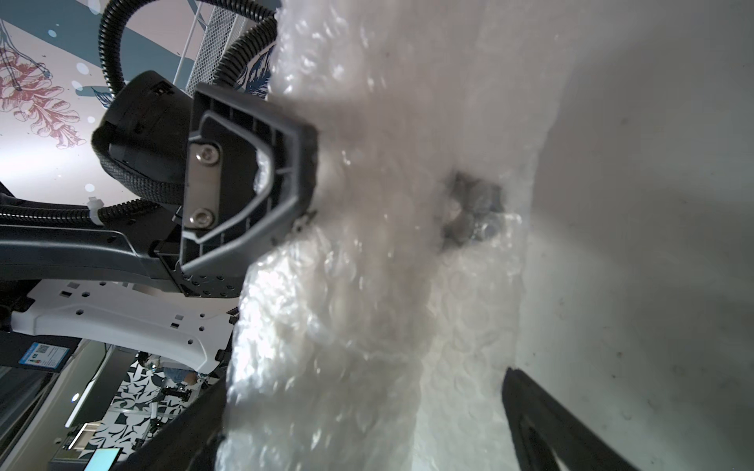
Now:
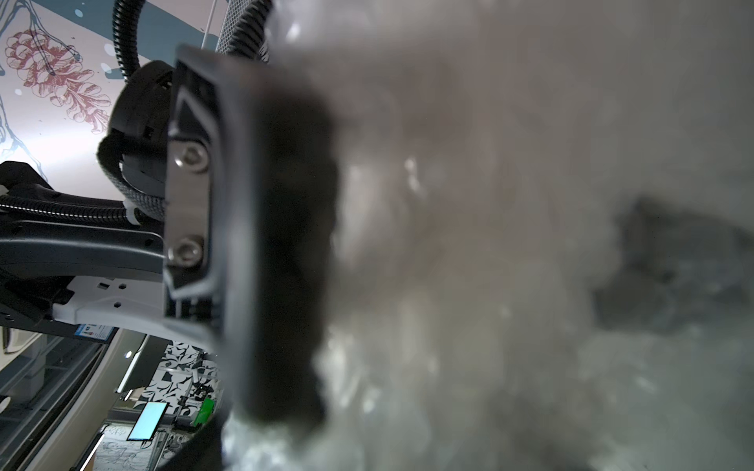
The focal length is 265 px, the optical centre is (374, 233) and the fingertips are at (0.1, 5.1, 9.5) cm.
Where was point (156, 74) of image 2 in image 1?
[150, 82]
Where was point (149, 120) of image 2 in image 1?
[141, 119]
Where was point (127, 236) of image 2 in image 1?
[90, 235]
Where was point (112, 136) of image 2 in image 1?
[105, 127]
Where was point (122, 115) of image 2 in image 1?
[118, 112]
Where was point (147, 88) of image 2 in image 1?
[142, 93]
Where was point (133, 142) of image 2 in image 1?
[124, 135]
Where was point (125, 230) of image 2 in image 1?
[89, 229]
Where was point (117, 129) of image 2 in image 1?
[111, 123]
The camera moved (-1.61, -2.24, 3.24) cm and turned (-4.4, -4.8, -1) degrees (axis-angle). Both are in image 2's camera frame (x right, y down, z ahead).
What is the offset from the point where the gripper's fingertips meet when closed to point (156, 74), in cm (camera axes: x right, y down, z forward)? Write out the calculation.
Same point in image 1: (150, 82)
Lens distortion: small, but non-square pixels can throw off triangulation
Estimated depth ≈ 13.1 cm
Right of the camera ≈ -10.9 cm
Down from the camera ≈ -7.3 cm
From the fingertips = (right, down, depth) - fingertips = (-10.9, -7.3, 13.1) - (0.1, 5.1, 9.5) = (-11.0, -12.4, 3.6) cm
Would closing now pinch that exact spot? no
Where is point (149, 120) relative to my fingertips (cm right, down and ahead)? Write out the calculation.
Same point in image 1: (141, 119)
Lens distortion: small, but non-square pixels can throw off triangulation
Estimated depth ≈ 12.8 cm
Right of the camera ≈ -11.0 cm
Down from the camera ≈ -5.1 cm
From the fingertips = (right, down, depth) - fingertips = (-11.0, -5.1, 12.8) - (0.1, 5.1, 9.5) = (-11.1, -10.2, 3.3) cm
Would closing now pinch that exact spot? no
